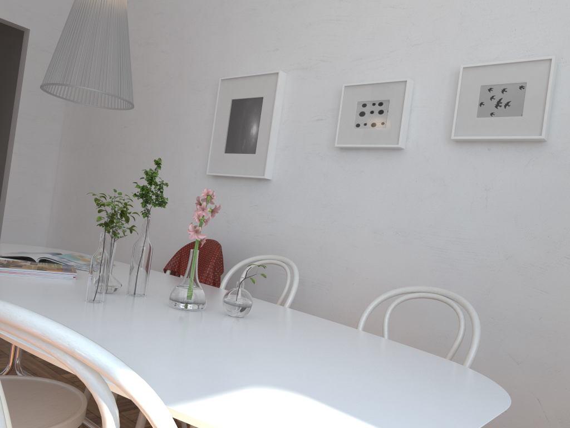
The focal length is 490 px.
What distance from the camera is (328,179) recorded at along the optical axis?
2196mm

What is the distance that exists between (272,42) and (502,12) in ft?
3.68

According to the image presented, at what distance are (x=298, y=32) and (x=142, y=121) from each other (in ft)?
4.18

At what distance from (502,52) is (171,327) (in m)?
1.48

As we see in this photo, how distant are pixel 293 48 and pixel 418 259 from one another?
121cm

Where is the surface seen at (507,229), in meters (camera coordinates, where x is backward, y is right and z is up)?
(-1.70, 0.77, -0.02)

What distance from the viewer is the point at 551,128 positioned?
1.64 metres

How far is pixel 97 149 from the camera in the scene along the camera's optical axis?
349cm

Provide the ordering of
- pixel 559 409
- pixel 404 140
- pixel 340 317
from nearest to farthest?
1. pixel 559 409
2. pixel 404 140
3. pixel 340 317

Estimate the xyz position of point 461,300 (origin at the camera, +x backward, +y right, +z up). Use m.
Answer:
(-1.41, 0.50, -0.22)

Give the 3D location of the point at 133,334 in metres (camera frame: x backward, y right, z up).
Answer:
(-1.04, -0.32, -0.24)

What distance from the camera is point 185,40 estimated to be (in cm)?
295

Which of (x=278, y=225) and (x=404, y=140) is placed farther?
(x=278, y=225)

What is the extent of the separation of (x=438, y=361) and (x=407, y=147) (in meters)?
1.02

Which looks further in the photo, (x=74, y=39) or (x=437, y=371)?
(x=74, y=39)

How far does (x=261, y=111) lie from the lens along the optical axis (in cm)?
243

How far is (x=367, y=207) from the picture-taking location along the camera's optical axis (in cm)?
206

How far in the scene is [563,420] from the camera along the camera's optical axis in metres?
1.54

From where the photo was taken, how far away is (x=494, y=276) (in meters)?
1.71

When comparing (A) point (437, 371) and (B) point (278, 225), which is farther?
(B) point (278, 225)

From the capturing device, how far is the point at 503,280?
66.6 inches

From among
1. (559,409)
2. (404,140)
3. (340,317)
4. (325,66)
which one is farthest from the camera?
(325,66)

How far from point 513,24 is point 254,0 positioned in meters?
1.38
